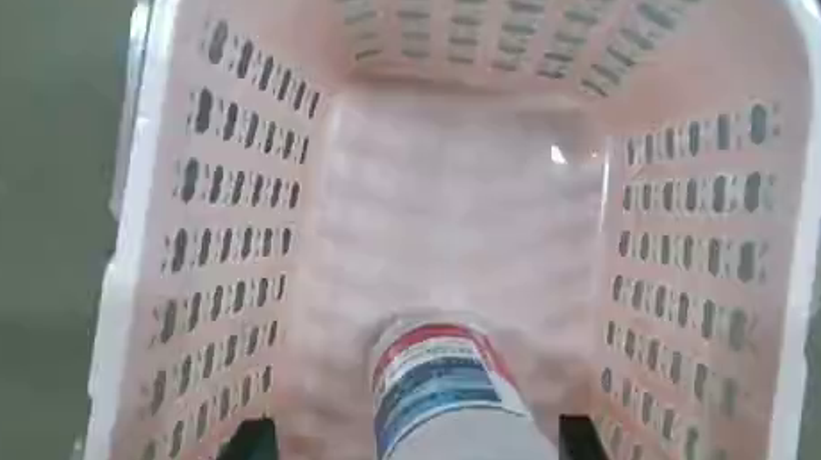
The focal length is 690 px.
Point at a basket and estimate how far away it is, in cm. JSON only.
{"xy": [516, 81], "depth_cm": 34.1}
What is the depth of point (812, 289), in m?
0.193
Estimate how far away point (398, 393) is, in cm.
25.4
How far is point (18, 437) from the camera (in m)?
0.348
